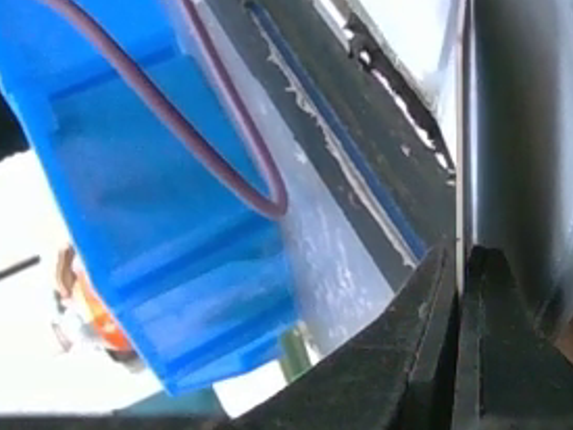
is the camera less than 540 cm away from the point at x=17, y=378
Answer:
Yes.
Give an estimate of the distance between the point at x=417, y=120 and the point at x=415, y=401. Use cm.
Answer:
Around 15.9 cm.
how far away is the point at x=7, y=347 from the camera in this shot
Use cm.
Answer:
Around 328.9 cm.
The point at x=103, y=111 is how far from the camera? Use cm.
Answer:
Around 61.6 cm.
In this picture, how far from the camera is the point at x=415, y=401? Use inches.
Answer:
Around 3.3 in.
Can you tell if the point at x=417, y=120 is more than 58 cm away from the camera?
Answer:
No.
